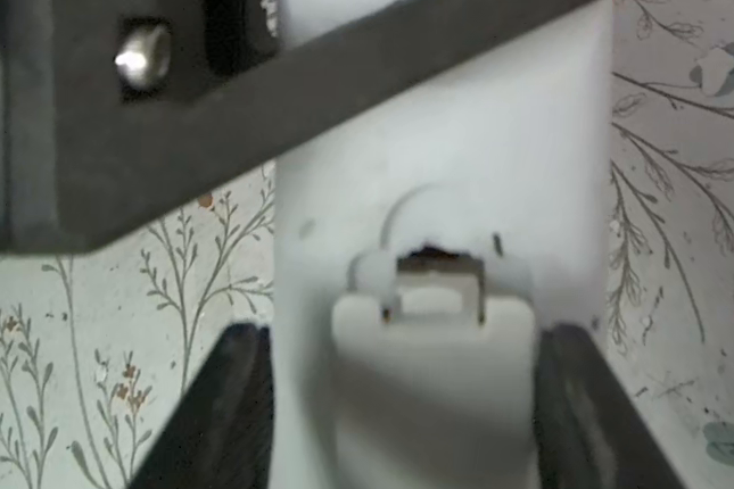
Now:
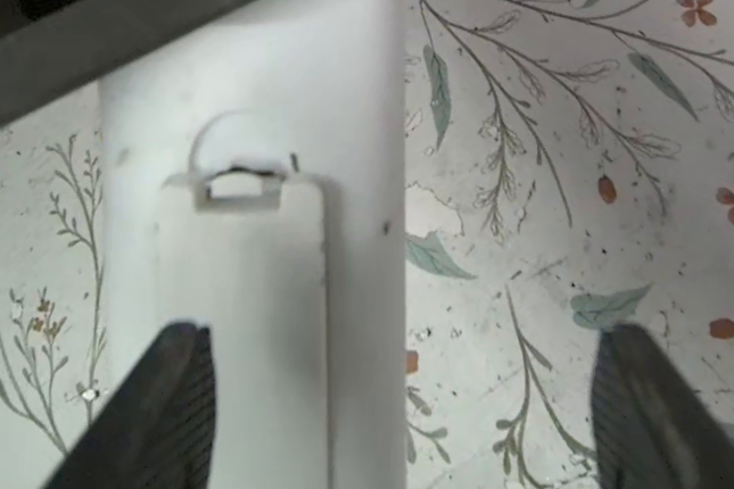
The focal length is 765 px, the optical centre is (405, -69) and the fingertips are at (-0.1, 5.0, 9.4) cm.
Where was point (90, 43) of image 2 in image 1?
[296, 104]
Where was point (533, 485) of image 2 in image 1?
out of view
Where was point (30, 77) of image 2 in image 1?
[234, 140]
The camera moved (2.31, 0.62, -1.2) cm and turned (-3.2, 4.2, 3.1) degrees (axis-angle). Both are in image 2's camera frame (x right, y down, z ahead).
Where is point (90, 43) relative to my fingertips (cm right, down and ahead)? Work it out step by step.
In image 1: (296, 104)
Lens distortion: small
Without the rotation = (296, 104) rotated by (3.2, -4.2, -3.1) degrees = (248, 69)
Shift in x = 248 - 90 = 158 px
Pixels from centre = 248 - 405 = -157 px
Depth = (focal length * move right - pixels from centre * move ahead) / shift = (765 * 2.31 - (-157) * (-1.2)) / 158 = (1767.15 - 188.4) / 158 = 1578.75 / 158 = 10.0 cm
Right of the camera = (x - centre x) * depth / focal length = (90 - 405) * 10.0 / 765 = -4.1 cm
Down from the camera = (y - centre y) * depth / focal length = (43 - (-69)) * 10.0 / 765 = 1.5 cm
Offset = (right, down, depth) - fingertips = (-4.1, 1.5, 10.0) - (-0.1, 5.0, 9.4) = (-4.0, -3.5, 0.6) cm
If I closed now, would that point be between the fingertips? no
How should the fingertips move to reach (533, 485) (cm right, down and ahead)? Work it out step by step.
In image 1: out of view, so can't triangulate
Depth by eye: about 22.6 cm
Right of the camera: about 3.8 cm
Down from the camera: about 15.4 cm
Offset = (right, down, depth) - fingertips = (3.8, 15.4, 22.6) - (-0.1, 5.0, 9.4) = (3.9, 10.4, 13.2) cm
If I closed now, would that point be between the fingertips? no
